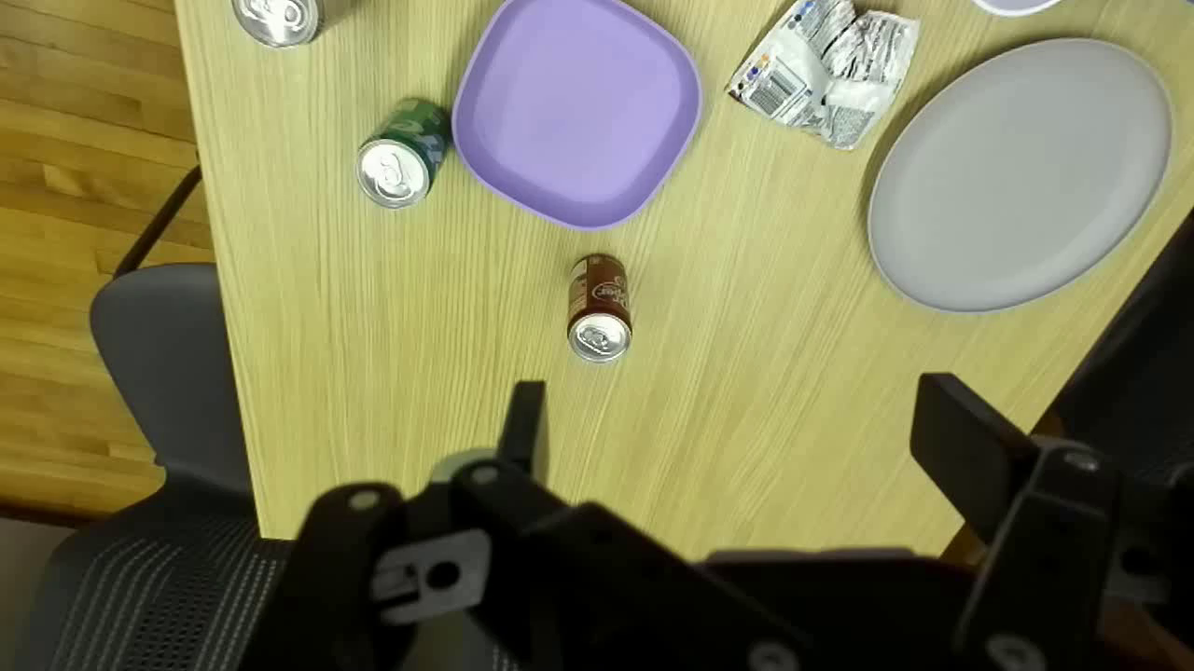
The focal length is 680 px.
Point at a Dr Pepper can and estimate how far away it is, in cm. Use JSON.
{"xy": [600, 298], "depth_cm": 59.3}
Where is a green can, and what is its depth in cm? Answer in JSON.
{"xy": [410, 150], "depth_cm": 49.6}
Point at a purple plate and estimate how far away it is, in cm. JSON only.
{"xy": [578, 107], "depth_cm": 57.5}
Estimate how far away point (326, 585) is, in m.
0.09
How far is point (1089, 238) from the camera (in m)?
0.64
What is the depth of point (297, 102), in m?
0.57
